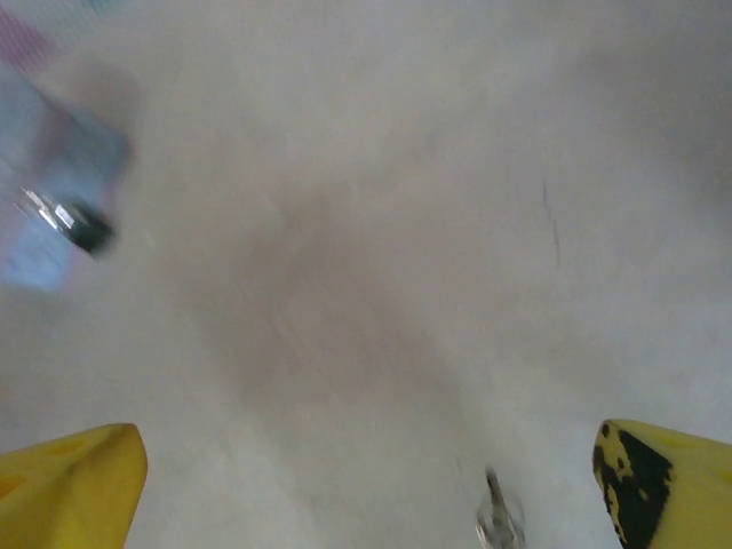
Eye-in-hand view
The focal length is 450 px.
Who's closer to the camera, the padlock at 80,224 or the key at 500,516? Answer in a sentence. The key is the nearer one.
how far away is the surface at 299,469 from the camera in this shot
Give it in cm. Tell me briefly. Maybe 28.5 cm.
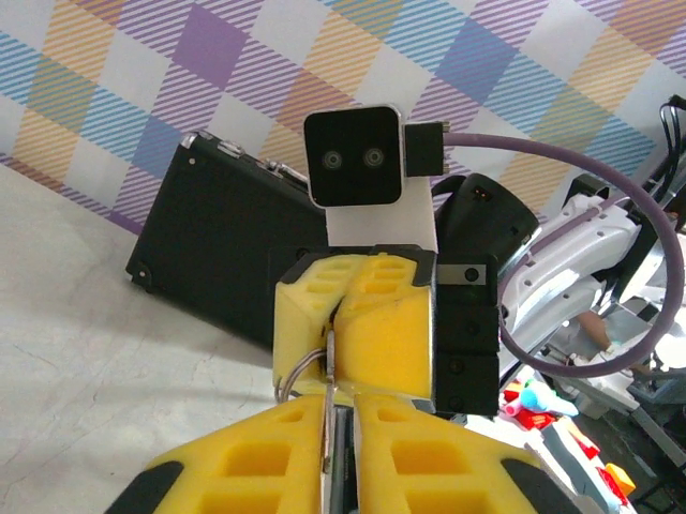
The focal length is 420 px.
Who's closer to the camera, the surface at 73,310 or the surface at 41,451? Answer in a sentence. The surface at 41,451 is the nearer one.
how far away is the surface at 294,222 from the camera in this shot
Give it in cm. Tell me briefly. Maybe 49.5 cm.
